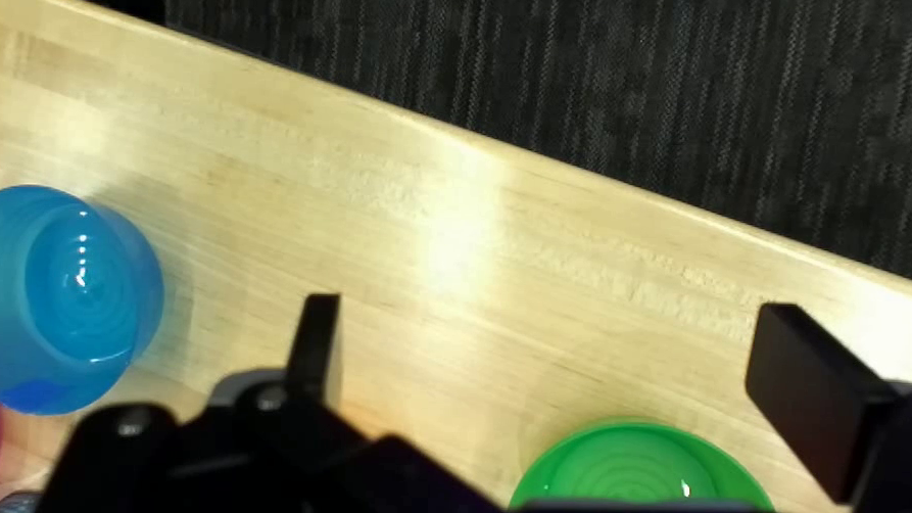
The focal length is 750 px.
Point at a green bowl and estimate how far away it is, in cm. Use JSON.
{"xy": [636, 469], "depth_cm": 37.3}
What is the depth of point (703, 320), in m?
0.362
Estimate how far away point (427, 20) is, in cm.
118.6
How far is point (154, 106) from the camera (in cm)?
40.9
